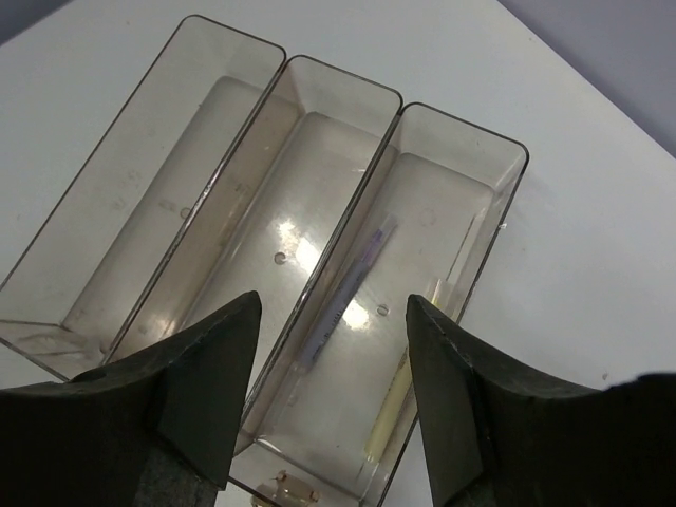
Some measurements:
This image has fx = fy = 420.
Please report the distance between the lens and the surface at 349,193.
Approx. 0.294m.
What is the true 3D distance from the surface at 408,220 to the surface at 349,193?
Approx. 0.046m.
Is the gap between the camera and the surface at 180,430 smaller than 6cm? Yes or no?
No.
